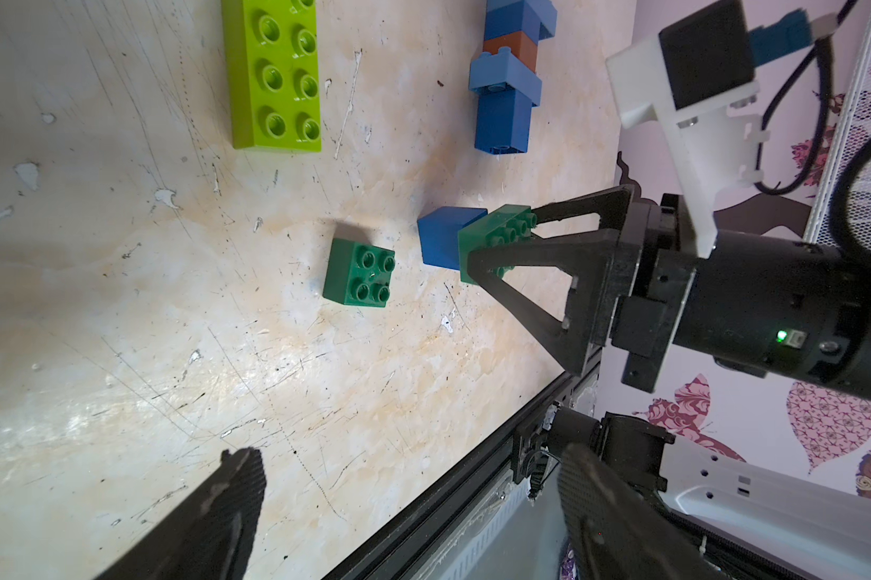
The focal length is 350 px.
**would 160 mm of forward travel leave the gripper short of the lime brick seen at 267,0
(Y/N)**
N.

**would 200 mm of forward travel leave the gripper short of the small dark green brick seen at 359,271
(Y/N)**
N.

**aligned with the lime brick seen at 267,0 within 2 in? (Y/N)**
N.

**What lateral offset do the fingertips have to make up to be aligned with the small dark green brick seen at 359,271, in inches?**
1 to the left

